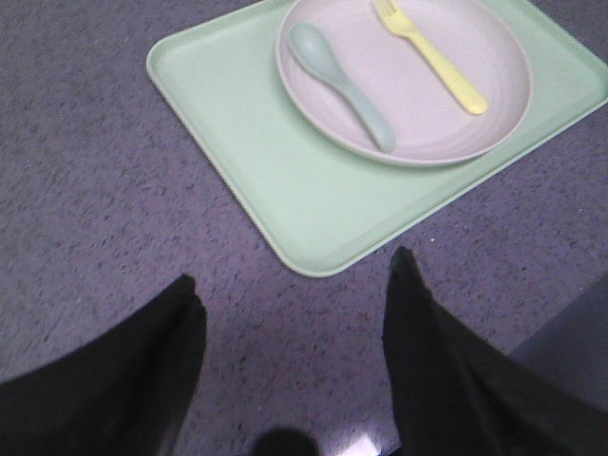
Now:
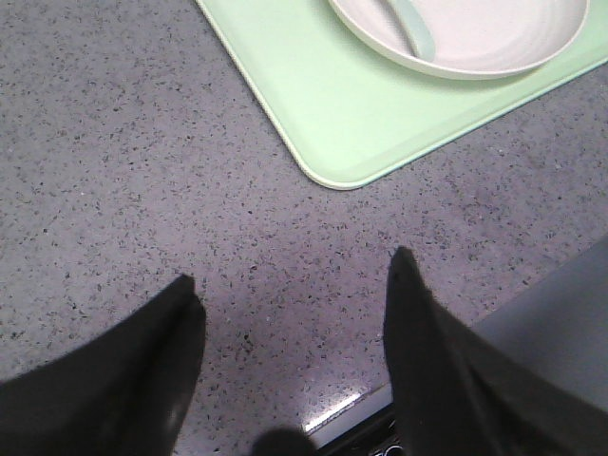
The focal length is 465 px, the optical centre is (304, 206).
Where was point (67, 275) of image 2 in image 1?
hidden
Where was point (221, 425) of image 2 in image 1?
out of view
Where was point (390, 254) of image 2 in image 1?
[371, 336]
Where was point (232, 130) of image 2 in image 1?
[215, 227]
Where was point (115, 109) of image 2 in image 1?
[106, 217]
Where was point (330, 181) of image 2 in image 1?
[308, 271]
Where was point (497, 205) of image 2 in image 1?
[466, 280]
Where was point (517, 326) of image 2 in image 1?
hidden
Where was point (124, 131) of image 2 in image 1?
[116, 237]
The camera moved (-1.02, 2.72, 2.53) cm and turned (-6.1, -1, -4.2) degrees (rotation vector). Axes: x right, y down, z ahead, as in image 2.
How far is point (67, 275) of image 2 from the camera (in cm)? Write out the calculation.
In image 1: hidden, so can't triangulate
Depth ≈ 27.7 cm
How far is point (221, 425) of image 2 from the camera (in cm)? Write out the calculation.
In image 1: out of view, so can't triangulate
Depth ≈ 25.5 cm
